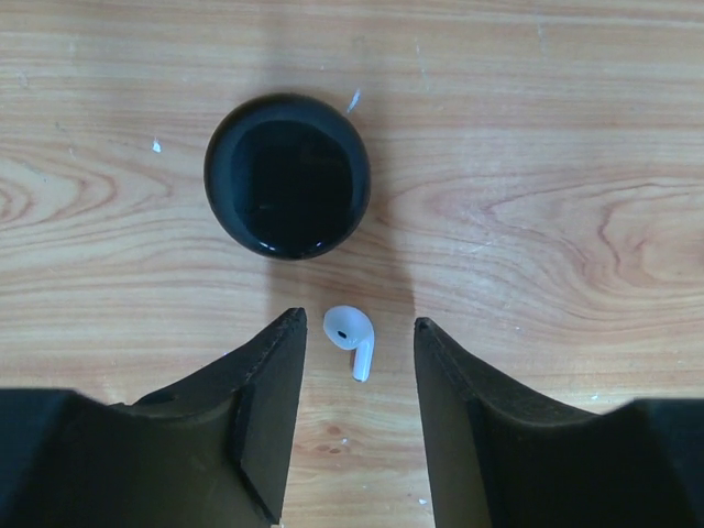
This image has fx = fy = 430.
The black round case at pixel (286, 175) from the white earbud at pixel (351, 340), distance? 2.7 in.
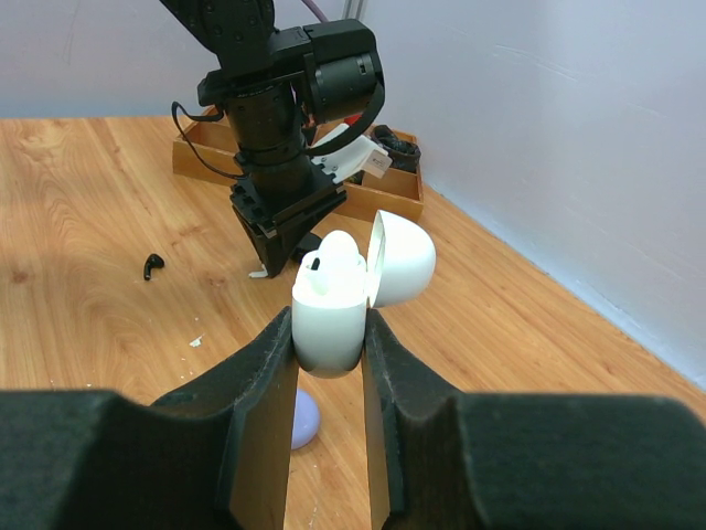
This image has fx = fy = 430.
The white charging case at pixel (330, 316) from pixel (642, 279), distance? 23.1 in.
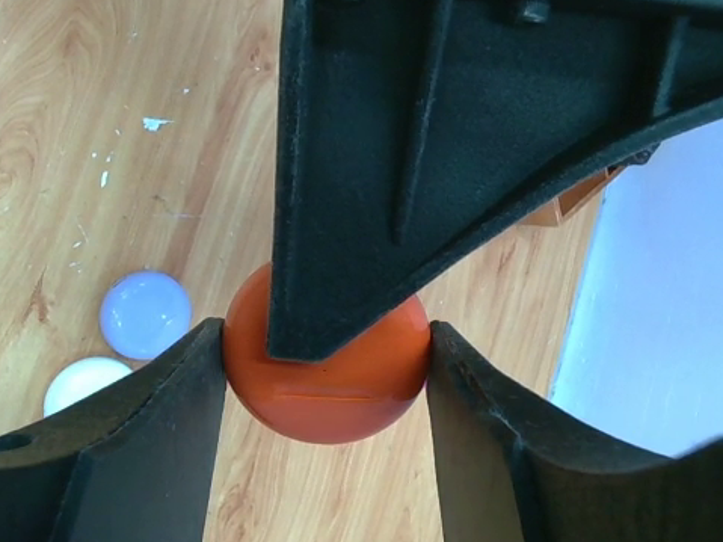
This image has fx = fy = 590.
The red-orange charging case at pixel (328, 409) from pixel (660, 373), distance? 21.6 in.
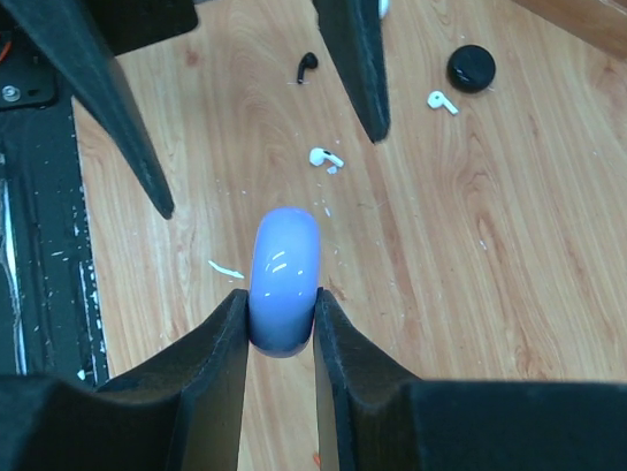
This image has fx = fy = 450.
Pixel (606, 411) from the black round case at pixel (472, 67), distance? 18.5 in.
